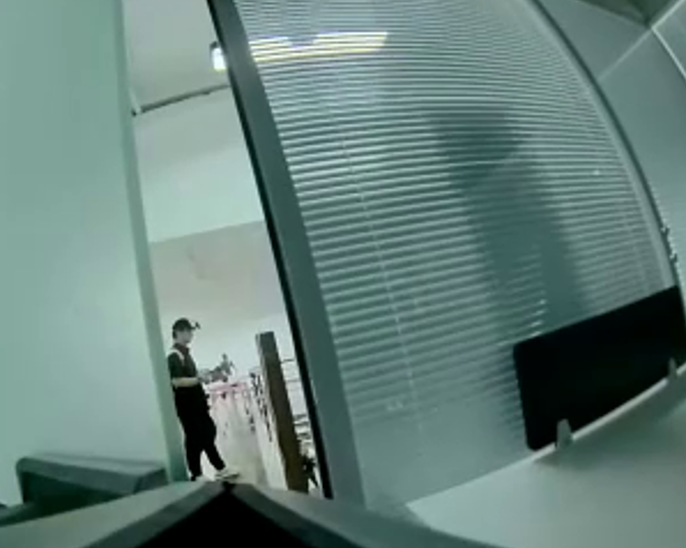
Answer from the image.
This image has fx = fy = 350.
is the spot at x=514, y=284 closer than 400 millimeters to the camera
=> no
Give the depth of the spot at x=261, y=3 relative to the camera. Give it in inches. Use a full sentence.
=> The z-distance from the camera to the spot at x=261, y=3 is 30.9 inches.
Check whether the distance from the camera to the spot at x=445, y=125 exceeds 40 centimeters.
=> yes
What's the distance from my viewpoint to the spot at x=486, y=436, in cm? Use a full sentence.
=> The distance from the camera to the spot at x=486, y=436 is 68.6 centimeters.
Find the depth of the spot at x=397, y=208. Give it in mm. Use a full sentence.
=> The distance from the camera to the spot at x=397, y=208 is 736 millimeters.
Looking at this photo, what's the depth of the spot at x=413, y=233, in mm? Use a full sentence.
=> The spot at x=413, y=233 is at a depth of 733 millimeters.
